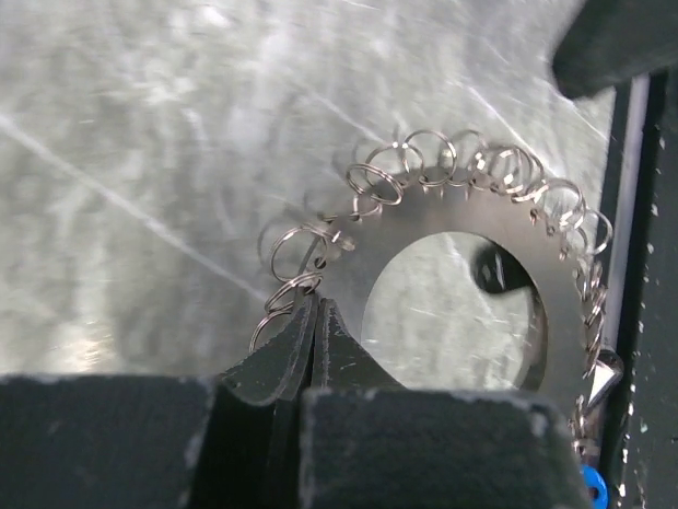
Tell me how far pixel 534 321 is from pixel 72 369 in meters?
0.183

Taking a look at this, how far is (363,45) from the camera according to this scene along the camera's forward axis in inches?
6.75

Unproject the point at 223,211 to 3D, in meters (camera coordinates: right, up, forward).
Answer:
(-0.040, 0.015, 0.149)

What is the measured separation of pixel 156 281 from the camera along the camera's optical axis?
0.461 feet

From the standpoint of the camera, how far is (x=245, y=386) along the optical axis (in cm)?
7.5

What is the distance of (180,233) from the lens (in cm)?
14.4

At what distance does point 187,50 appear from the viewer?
5.82 inches

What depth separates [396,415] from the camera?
33 mm

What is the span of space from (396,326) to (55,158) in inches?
5.17

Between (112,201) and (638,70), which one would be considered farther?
(112,201)

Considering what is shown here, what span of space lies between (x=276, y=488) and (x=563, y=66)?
11.9 centimetres

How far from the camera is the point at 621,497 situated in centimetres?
20.6

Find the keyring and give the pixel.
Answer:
(449, 209)

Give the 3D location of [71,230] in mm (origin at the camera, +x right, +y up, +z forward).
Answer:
(-84, 8, 133)

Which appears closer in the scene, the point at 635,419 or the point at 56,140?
the point at 56,140

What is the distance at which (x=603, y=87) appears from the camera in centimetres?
11.3

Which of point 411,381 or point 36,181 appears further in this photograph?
point 411,381

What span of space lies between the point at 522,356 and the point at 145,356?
154 mm
